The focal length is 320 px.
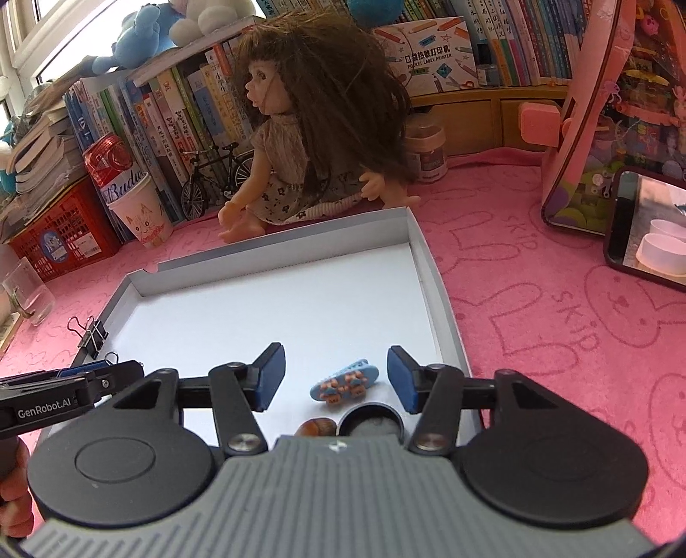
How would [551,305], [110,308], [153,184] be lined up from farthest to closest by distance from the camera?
[153,184]
[110,308]
[551,305]

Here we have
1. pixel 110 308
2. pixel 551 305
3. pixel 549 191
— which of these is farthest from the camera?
pixel 110 308

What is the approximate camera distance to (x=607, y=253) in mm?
181

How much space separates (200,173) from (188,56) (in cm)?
17.7

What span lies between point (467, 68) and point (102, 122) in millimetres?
524

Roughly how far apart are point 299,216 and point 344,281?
0.373 ft

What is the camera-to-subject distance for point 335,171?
0.998ft

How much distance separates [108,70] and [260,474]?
0.596 m

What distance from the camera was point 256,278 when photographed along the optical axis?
0.280 m

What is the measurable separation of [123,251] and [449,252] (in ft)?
1.636

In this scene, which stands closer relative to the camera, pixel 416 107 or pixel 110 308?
pixel 110 308

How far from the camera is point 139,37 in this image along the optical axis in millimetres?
313

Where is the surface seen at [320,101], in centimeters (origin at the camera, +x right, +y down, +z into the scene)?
(-1.6, -14.8, 24.9)

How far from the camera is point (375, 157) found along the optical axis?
286 millimetres

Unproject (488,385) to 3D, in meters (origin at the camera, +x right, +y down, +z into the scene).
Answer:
(0.043, 0.032, 0.081)

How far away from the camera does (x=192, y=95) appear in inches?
14.83

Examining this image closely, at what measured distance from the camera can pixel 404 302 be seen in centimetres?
21.7

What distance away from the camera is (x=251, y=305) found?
25.4 cm

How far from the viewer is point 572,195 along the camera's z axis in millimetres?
203

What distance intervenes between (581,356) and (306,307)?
0.634 ft

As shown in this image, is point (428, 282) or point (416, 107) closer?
point (428, 282)

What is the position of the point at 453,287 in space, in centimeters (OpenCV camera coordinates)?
(8.2, 1.0, 21.8)

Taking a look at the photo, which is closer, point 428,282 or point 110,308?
point 428,282
